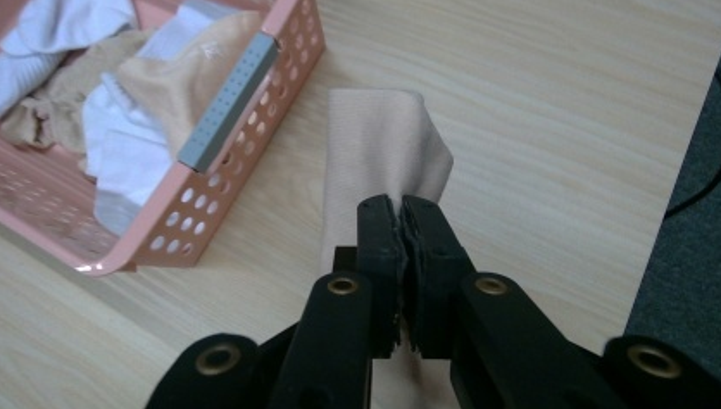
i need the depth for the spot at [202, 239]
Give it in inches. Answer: Around 9.5 in.
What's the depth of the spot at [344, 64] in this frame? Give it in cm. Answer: Around 27.8 cm.
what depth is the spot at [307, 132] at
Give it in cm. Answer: Around 26.7 cm.
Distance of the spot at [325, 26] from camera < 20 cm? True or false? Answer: False.
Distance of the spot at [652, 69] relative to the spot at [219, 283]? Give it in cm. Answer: Around 32.5 cm.
